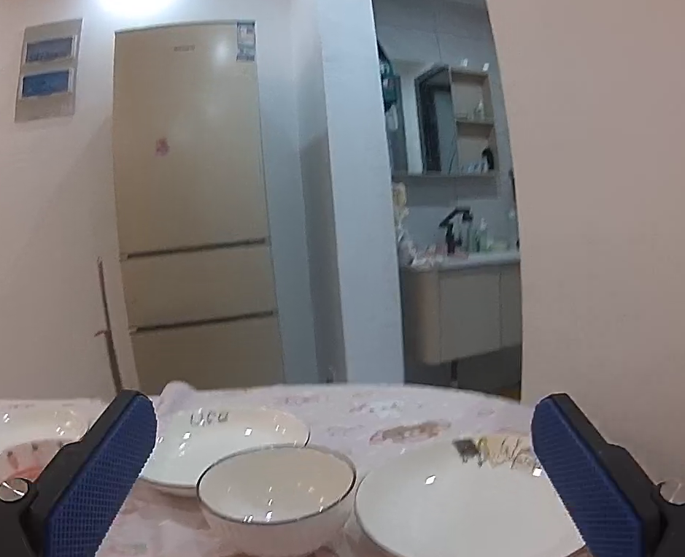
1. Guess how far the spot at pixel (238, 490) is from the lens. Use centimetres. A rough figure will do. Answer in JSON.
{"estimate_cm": 32}
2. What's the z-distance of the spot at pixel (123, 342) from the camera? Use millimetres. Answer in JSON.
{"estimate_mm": 1620}
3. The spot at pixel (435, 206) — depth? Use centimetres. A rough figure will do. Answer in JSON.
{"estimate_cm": 224}
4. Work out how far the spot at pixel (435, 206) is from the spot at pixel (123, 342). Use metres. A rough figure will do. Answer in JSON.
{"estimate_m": 1.60}
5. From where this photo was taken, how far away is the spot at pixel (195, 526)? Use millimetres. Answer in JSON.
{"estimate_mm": 322}
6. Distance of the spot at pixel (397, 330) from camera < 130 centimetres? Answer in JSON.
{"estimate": false}
